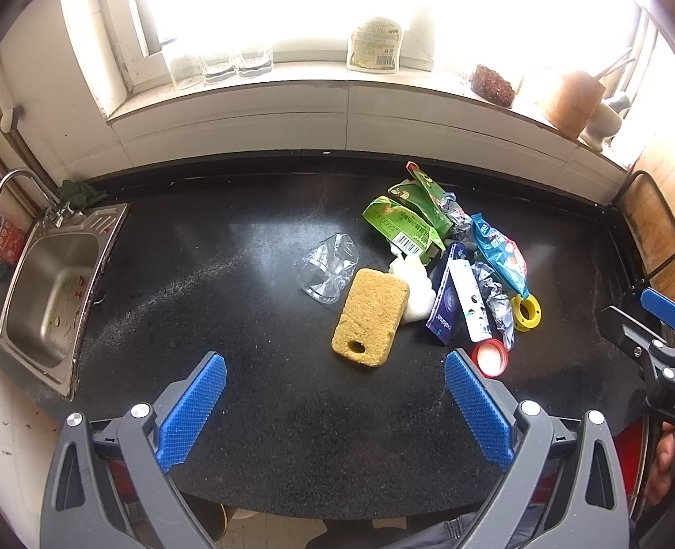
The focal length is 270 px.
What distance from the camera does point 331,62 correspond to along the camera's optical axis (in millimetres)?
323

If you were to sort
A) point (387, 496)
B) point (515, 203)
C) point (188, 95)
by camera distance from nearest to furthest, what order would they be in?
1. point (387, 496)
2. point (188, 95)
3. point (515, 203)

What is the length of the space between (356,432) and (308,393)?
0.221 feet

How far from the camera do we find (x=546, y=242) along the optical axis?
37.2 centimetres

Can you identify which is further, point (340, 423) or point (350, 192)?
point (350, 192)

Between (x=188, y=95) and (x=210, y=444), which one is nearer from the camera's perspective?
(x=210, y=444)

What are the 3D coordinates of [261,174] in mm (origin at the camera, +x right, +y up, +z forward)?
(-130, 174, 436)

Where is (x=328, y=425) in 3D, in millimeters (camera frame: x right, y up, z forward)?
(-8, -159, 255)

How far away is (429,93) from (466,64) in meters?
0.094

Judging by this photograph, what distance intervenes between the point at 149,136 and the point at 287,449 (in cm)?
51.8

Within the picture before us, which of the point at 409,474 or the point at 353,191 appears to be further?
the point at 353,191

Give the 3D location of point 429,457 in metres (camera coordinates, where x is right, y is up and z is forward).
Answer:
(0.101, -0.195, 0.231)

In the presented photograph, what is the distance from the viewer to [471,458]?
227 mm

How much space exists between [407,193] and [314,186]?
147 millimetres

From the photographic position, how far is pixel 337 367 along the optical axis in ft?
0.952

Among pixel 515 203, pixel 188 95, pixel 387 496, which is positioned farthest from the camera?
pixel 515 203

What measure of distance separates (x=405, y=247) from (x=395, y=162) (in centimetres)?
15.9

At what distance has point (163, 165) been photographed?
1.320 ft

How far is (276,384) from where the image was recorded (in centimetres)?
27.8

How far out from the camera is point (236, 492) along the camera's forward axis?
0.208 meters

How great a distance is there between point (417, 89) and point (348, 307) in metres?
0.304

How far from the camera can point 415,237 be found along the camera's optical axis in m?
0.340

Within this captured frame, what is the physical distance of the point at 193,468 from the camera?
0.217 m
